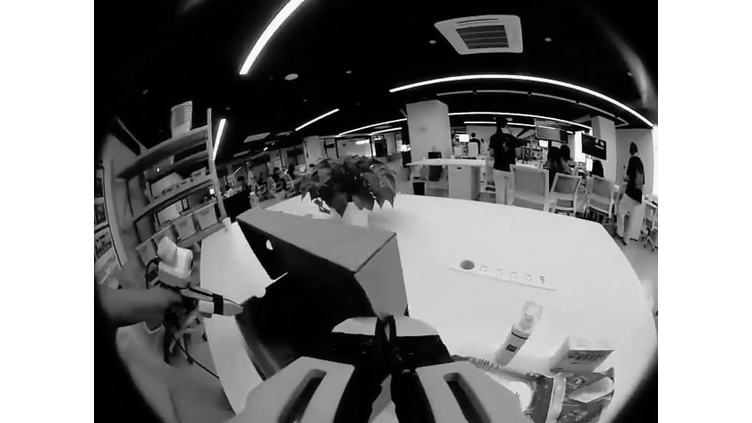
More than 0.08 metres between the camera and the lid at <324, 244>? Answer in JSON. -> {"result": true}
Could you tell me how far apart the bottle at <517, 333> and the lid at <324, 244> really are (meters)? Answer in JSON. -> {"result_m": 0.247}
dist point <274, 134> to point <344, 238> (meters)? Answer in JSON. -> {"result_m": 6.601}
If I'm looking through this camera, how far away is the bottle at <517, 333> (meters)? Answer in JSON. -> {"result_m": 0.149}
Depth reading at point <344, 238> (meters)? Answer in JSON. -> {"result_m": 0.108}
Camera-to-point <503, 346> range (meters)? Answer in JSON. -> {"result_m": 0.167}
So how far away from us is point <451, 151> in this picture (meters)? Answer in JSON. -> {"result_m": 5.111}
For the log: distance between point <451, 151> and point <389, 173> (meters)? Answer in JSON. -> {"result_m": 5.191}
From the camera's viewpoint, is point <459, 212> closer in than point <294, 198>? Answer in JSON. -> {"result": true}
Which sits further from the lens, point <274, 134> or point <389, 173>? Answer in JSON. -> {"result": "point <274, 134>"}
